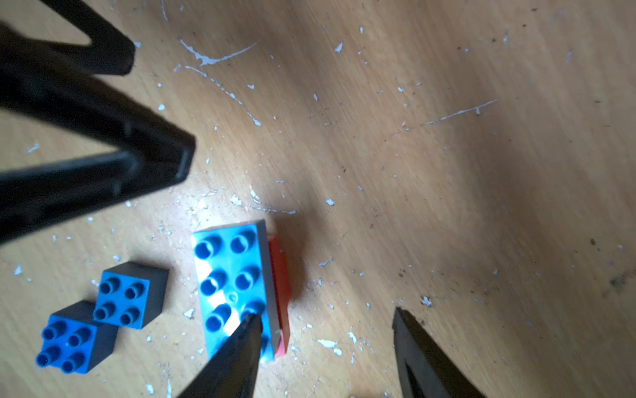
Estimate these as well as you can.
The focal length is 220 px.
distance left right from fingers to the light blue brick @ (230, 276), in centimetres? Answer in JSON. Use signs: + is right.
Answer:
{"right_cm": -4.6}
Along the gripper's pointing direction, how far is the fingertip plane from the light blue brick @ (230, 276), in centimetres? Answer in JSON.
Answer:
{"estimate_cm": 2.1}
What's the vertical misalignment between the gripper heading and the light blue brick @ (230, 276), seen in the wrist cam, in centimetres? Answer in JSON. Count down as positive.
Answer:
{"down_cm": -0.5}
